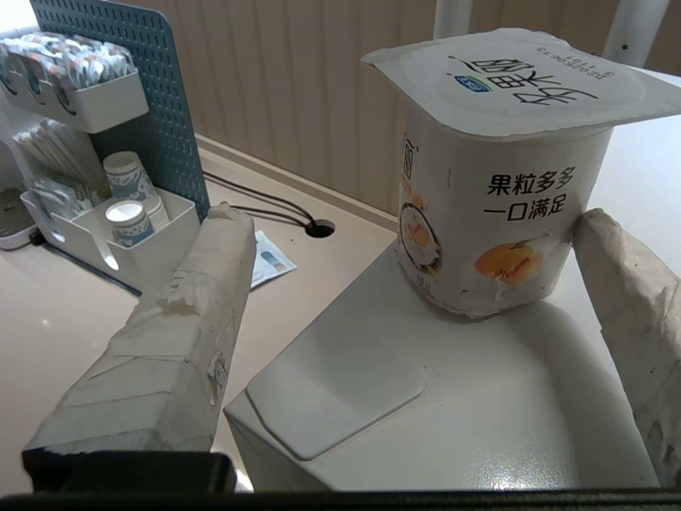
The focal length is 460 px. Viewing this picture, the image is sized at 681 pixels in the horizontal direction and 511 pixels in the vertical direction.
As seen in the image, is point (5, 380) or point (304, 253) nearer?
point (5, 380)

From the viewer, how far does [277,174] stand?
1.037m

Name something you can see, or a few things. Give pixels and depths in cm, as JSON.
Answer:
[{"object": "pegboard organiser", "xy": [114, 142], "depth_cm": 86.0}]

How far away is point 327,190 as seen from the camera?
0.981 metres

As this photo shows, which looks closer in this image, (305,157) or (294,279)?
(294,279)

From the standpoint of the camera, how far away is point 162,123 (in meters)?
0.745

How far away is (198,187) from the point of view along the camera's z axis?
0.793 metres

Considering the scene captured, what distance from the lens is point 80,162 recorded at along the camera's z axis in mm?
864

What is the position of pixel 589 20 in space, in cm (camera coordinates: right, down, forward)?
(30.1, -28.5, 53.0)

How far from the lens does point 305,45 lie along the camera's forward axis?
814 millimetres

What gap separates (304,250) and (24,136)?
0.513m

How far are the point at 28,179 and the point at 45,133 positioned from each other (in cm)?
9.0

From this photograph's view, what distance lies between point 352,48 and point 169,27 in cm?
28.2

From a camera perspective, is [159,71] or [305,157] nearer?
[159,71]

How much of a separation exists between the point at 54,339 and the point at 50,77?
1.254ft

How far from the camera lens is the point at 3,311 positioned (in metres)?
0.782

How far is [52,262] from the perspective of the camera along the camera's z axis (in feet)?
2.863

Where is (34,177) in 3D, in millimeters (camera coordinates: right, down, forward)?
(-537, -137, 849)
